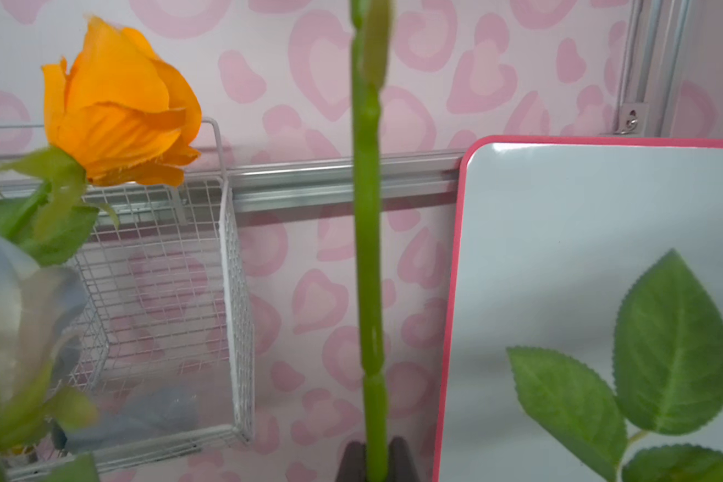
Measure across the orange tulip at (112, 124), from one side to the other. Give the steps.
True size ≈ 5.4 cm
Opposite edges: (76, 161), (170, 65)
Apparent size = sqrt((170 - 76)^2 + (161 - 65)^2) = 134 px
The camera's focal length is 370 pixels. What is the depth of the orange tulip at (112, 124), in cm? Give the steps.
Distance = focal length * true size / apparent size = 370 * 5.4 / 134 = 14.9 cm
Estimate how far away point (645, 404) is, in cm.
12.6
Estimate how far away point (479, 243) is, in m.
0.313
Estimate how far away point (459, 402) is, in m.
0.331
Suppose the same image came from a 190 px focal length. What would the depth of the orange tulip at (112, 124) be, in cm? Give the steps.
Distance = focal length * true size / apparent size = 190 * 5.4 / 134 = 7.7 cm
